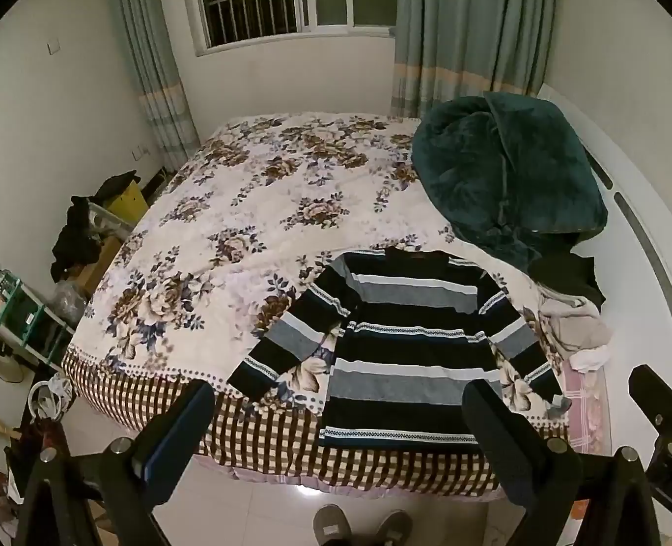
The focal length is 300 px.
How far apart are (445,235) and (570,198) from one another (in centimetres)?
50.2

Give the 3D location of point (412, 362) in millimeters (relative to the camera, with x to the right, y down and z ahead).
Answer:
(192, 222, 714)

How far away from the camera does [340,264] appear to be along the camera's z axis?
0.919m

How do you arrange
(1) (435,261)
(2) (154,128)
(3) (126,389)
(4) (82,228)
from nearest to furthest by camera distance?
1. (3) (126,389)
2. (1) (435,261)
3. (4) (82,228)
4. (2) (154,128)

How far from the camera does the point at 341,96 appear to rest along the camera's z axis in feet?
5.685

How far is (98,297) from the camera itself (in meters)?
0.886

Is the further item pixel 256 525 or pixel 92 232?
pixel 92 232

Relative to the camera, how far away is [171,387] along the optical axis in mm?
680

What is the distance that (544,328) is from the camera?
29.67 inches

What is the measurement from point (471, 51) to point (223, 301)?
1799 mm

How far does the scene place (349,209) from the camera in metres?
1.087

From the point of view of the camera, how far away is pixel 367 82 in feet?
5.318

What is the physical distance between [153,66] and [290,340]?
85.11 inches

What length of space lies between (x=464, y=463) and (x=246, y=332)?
655mm

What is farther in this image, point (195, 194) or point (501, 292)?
point (195, 194)

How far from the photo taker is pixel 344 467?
22.40 inches

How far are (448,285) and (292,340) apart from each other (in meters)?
0.476

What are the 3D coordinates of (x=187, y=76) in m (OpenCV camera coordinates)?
(-1.090, -1.479, 1.702)

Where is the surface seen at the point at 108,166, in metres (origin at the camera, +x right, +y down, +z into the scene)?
(-1.670, -0.817, 1.667)

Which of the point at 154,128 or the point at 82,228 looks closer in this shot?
the point at 82,228

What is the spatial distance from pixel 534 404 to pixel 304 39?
6.909ft

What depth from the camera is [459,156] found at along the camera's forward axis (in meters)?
0.998

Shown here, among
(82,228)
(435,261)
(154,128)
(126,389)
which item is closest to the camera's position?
(126,389)
